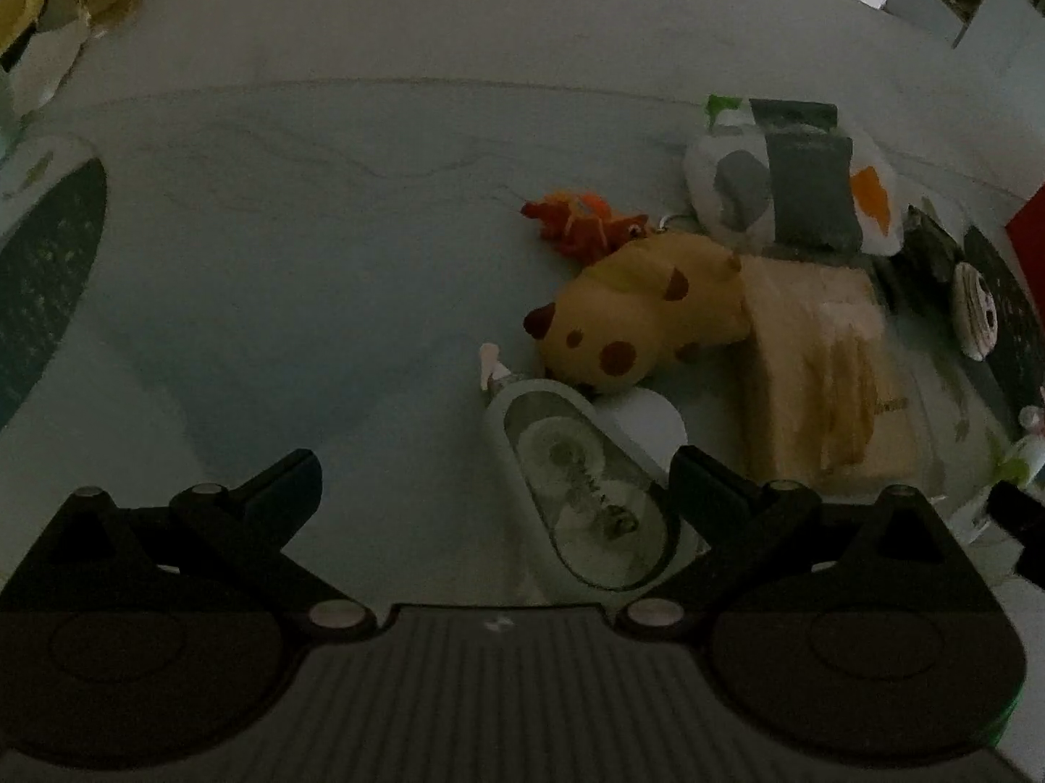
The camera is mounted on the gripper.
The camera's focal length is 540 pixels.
Can you tell whether the yellow spotted plush dog is broader than 0.1m?
Answer:
nope
Of the orange toy and the yellow spotted plush dog, which one is farther from the camera?
Answer:
the orange toy
distance the tan sponge-like block at pixel [822, 378] and the orange toy at pixel [586, 223]
Answer:
0.12m
Let me know the depth of the tan sponge-like block.
Answer:
0.19m
